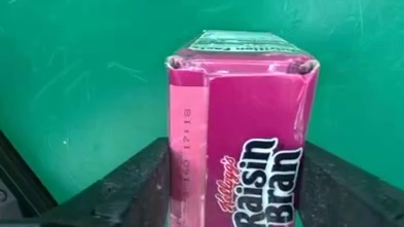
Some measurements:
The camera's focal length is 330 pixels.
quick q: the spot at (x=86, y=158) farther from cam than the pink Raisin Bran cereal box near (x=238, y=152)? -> yes
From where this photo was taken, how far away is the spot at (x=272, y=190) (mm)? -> ~100 millimeters
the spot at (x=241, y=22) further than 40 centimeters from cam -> no
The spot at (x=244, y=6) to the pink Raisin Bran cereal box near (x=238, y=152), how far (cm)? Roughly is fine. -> ~13 centimeters
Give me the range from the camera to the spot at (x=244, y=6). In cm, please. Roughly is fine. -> ~20 centimeters
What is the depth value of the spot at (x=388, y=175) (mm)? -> ~229 millimeters
